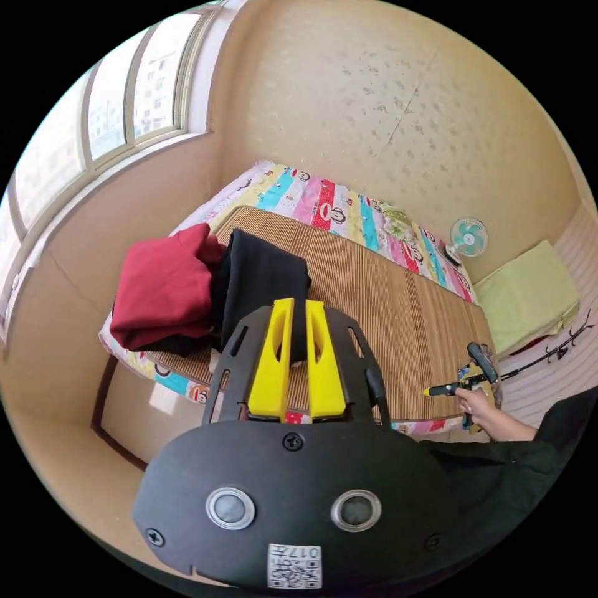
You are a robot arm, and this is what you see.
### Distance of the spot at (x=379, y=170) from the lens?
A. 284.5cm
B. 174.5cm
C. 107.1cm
C.

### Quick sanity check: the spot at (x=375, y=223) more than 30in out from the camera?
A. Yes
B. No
A.

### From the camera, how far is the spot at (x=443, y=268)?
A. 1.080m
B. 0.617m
A.

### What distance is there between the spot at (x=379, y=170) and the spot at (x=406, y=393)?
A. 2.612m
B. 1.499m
B.

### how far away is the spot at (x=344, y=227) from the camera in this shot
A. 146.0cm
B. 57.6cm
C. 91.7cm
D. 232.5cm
C.

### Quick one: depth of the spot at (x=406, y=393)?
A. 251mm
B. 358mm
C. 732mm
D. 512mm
D.

